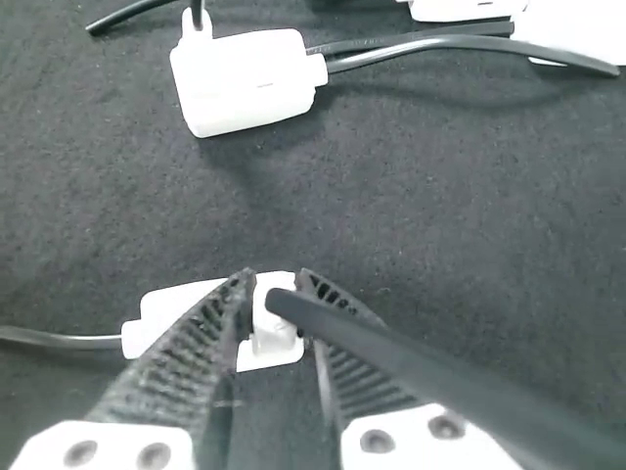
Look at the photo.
the point at 547,293 range from camera ... 16.3 centimeters
lens-to-point at 185,197 distance ... 16.9 centimeters
the point at 78,340 depth from viewpoint ... 15.6 centimeters
further back: the point at 555,347 or the point at 398,447 ... the point at 555,347
camera-to-point at 100,64 distance ... 18.2 centimeters
sensor-to-point at 281,47 distance ... 16.2 centimeters
dist the point at 78,340 to the point at 281,47 ... 12.6 centimeters
straight-line distance the point at 547,293 to the point at 185,197 ... 13.8 centimeters
